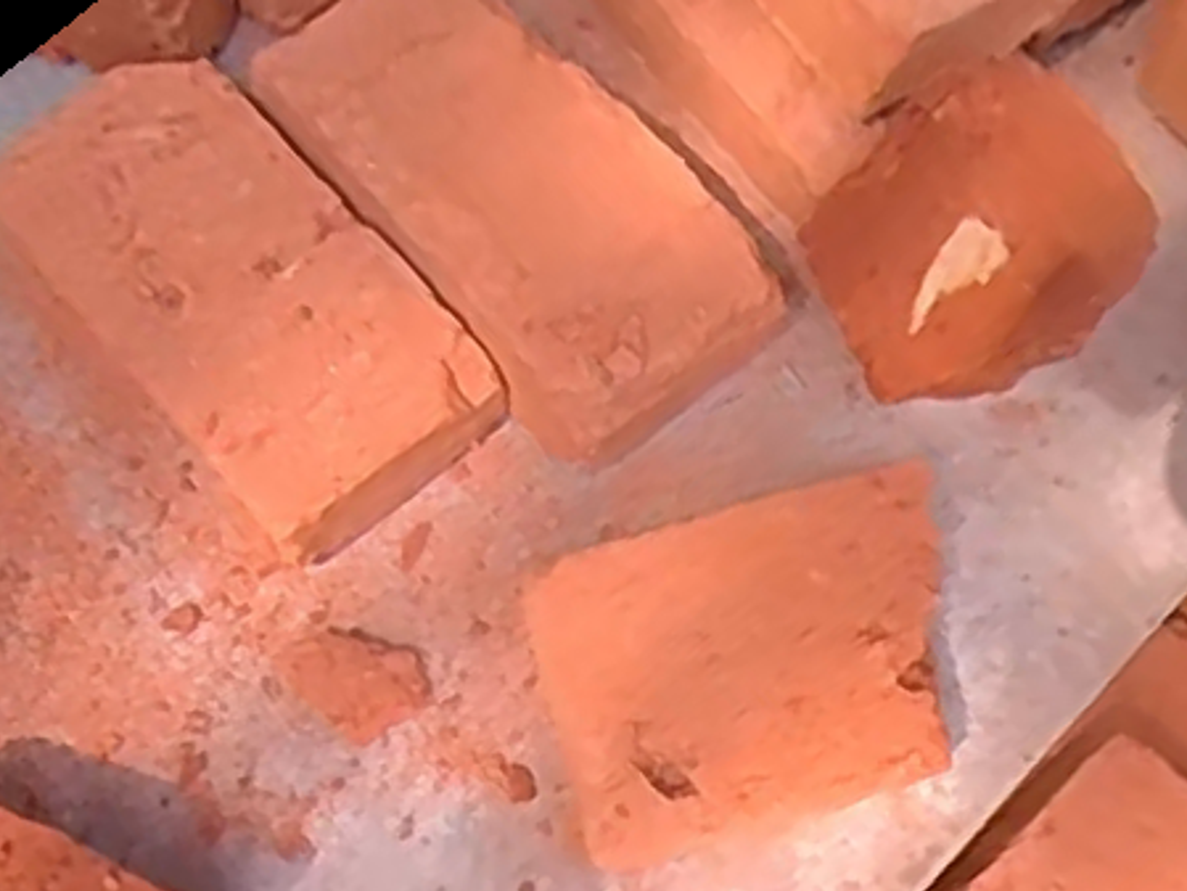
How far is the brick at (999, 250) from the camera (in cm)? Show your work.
Endpoints: (838, 323), (1118, 146)
Actual size ≈ 11.8 cm
Size in pixels = sqrt((1118 - 838)^2 + (323 - 146)^2) = 331 px
Focal length ≈ 1470 px
Distance from the camera = focal length * actual size / size in pixels = 1470 * 11.8 / 331 = 52.4 cm
